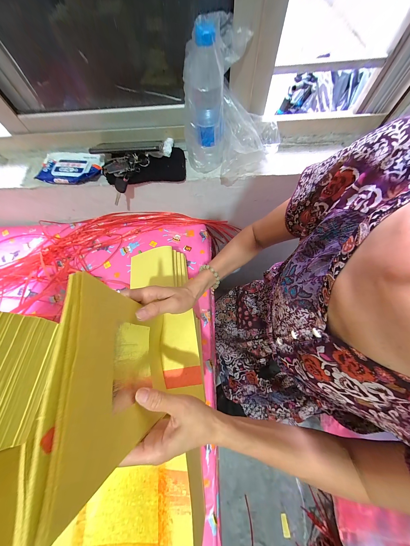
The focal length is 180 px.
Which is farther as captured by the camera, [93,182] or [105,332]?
[93,182]

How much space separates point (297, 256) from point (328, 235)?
5.3 centimetres

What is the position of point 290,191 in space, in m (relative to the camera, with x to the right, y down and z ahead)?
(0.239, -0.228, 0.498)

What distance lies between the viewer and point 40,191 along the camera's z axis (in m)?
0.50

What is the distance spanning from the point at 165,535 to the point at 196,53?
0.73 metres

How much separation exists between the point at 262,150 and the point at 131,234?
41.7 centimetres

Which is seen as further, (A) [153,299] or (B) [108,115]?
(B) [108,115]

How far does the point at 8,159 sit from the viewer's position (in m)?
0.52

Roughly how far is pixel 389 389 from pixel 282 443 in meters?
0.16

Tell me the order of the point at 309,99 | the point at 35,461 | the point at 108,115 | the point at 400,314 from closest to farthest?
the point at 35,461 < the point at 400,314 < the point at 108,115 < the point at 309,99

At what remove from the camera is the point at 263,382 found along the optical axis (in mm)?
499

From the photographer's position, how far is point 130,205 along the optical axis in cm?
53.8

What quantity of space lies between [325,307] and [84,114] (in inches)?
25.17

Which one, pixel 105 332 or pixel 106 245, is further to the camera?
pixel 106 245

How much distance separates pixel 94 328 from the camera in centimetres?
15.9

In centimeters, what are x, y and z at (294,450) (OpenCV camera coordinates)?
(12.2, 24.3, 24.3)

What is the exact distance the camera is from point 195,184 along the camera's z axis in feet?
1.57

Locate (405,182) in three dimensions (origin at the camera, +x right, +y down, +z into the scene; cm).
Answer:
(18.6, -8.4, 16.5)

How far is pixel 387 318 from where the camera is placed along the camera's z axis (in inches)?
5.93

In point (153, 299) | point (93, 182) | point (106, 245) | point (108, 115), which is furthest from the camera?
point (106, 245)

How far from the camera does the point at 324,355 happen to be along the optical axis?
225 millimetres

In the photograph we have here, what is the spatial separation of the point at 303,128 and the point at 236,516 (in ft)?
5.11

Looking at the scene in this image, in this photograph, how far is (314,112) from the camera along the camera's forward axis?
41.27 inches
